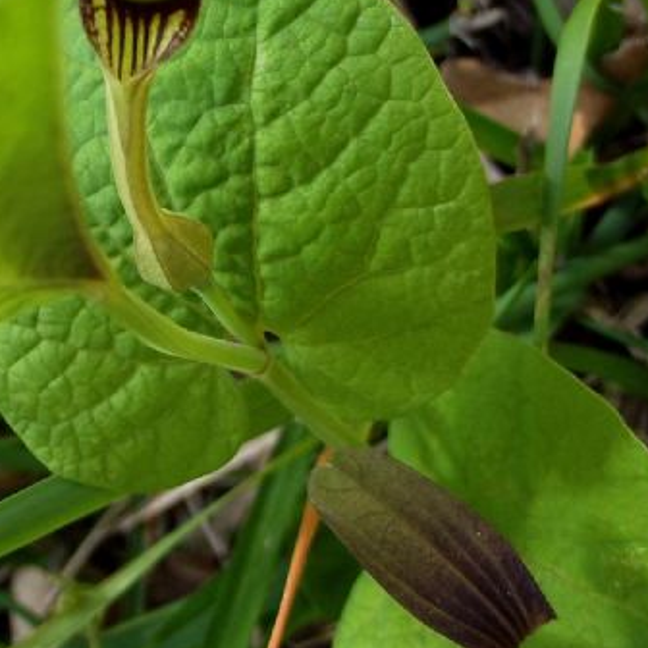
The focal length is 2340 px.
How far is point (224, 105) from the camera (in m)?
0.216
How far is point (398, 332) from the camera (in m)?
0.216
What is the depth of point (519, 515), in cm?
22.4
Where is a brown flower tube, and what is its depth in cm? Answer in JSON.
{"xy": [431, 556], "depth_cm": 20.8}
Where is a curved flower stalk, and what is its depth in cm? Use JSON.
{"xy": [130, 78], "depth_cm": 18.3}
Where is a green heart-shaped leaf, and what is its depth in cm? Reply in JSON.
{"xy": [267, 184], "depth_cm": 21.5}
